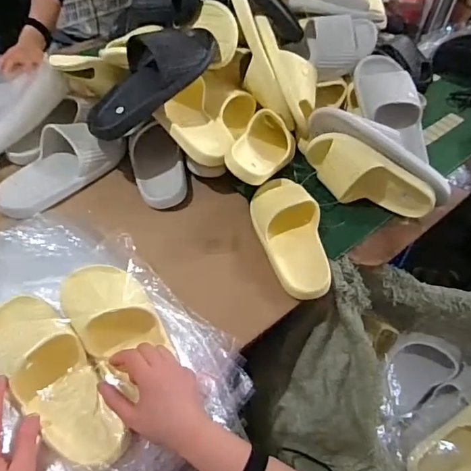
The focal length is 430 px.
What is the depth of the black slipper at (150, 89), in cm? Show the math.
Edge pixels: (88, 130), (206, 30)
Physical span across the line of sight ≈ 26.7 cm
Span in pixels = √((206 − 88)² + (130 − 30)²) = 155 px
Depth = focal length × physical span / span in pixels = 430 × 26.7 / 155 = 74.1 cm
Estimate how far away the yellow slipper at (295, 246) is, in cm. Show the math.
Edge pixels: (276, 178), (306, 300)
Physical span across the line of sight ≈ 21.4 cm
Span in pixels = √((306 − 276)² + (300 − 178)²) = 126 px
Depth = focal length × physical span / span in pixels = 430 × 21.4 / 126 = 73.0 cm
